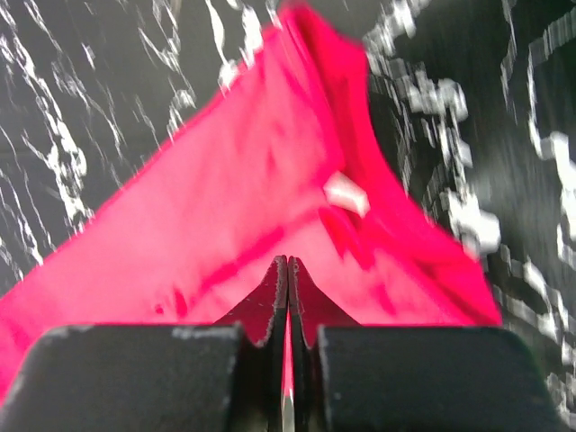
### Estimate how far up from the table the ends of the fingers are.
4.2 inches

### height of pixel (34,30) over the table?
0.0 inches

